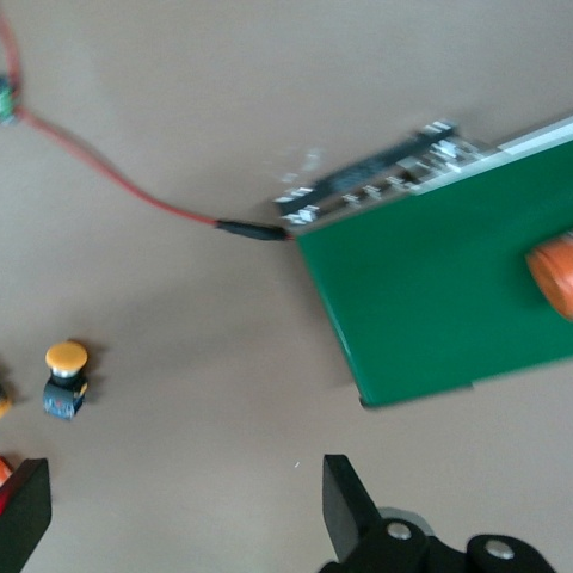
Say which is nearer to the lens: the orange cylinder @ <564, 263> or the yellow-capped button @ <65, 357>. orange cylinder
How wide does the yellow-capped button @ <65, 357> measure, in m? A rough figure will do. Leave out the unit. 0.04
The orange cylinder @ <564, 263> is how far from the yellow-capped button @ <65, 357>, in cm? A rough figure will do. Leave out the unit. 41
